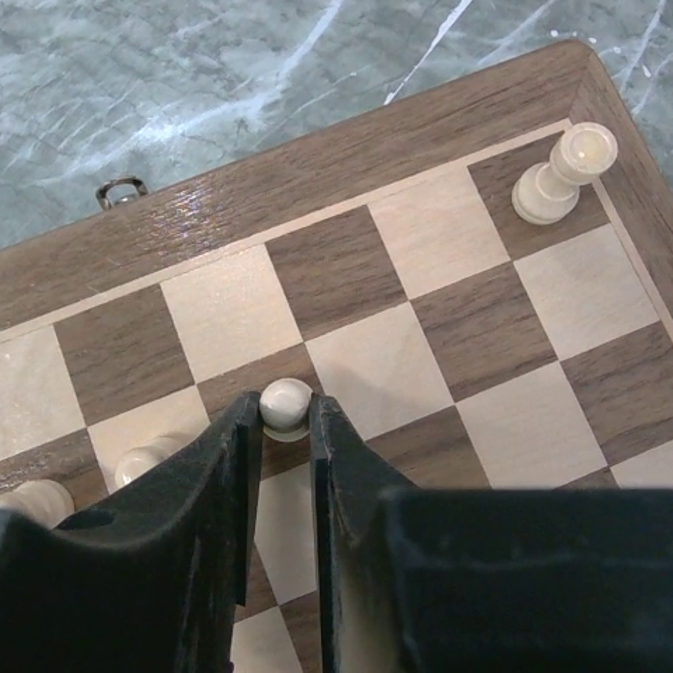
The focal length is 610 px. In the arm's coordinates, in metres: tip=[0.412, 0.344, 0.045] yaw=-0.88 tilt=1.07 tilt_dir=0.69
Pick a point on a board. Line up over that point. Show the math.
Board: pixel (532, 356)
Going straight down, the gripper lands at: (286, 409)
Gap right in the image ≈ 0.065 m
Gap up in the image ≈ 0.015 m
Image right, in the arm's axes = (cos(yaw), sin(yaw)) = (cos(-0.88), sin(-0.88)) = (0.637, -0.771)
Image up, in the arm's axes = (-sin(yaw), cos(yaw)) = (0.771, 0.637)
Move = gap right * image right + gap up * image up = 0.065 * (0.637, -0.771) + 0.015 * (0.771, 0.637) = (0.053, -0.041) m
Goal = tip + move = (0.412, 0.344) + (0.053, -0.041) = (0.465, 0.303) m
Distance to move = sqrt(0.053^2 + (-0.041)^2) = 0.067 m
Lined up already (within 0.02 m)? 0.067 >= 0.02, so no
